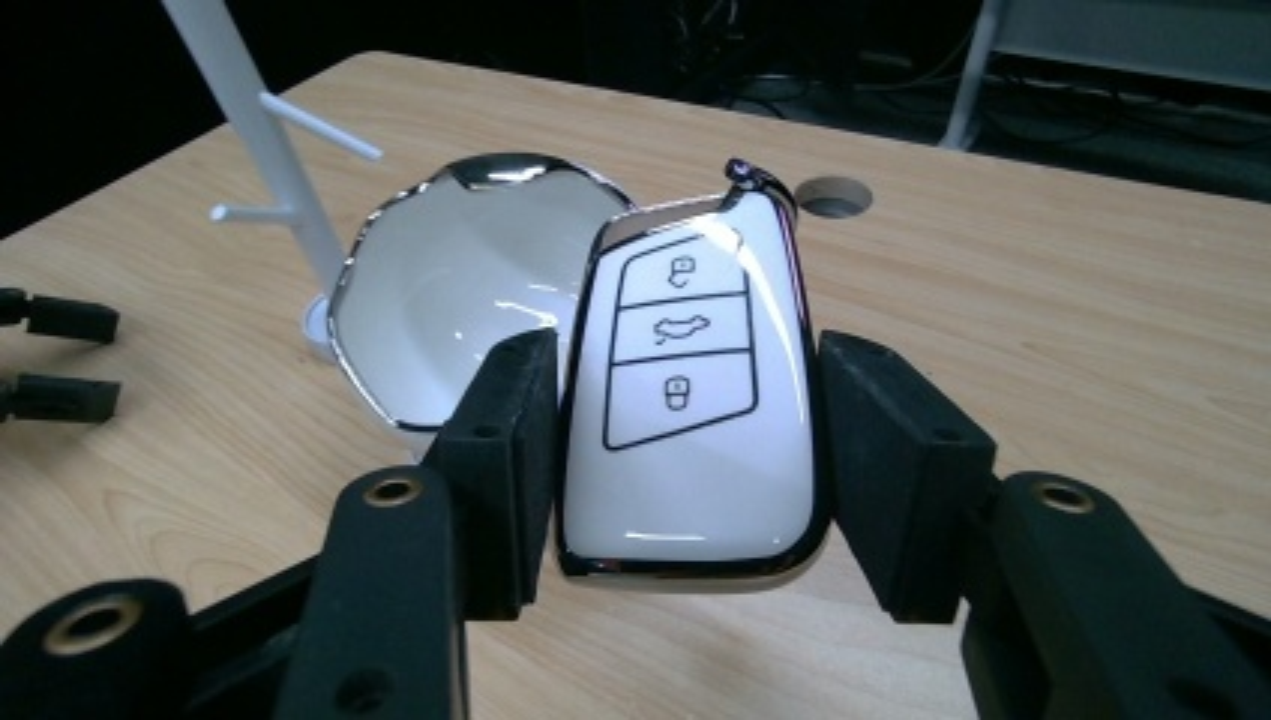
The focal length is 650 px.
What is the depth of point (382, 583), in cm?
5.5
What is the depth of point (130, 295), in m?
0.43
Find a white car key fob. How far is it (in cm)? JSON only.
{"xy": [690, 502], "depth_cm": 9.1}
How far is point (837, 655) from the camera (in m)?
0.23
